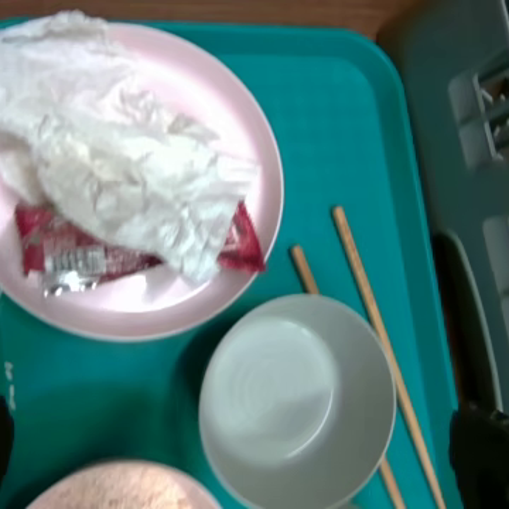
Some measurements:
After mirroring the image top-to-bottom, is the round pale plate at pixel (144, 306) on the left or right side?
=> left
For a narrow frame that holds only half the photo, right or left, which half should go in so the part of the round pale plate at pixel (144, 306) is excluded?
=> right
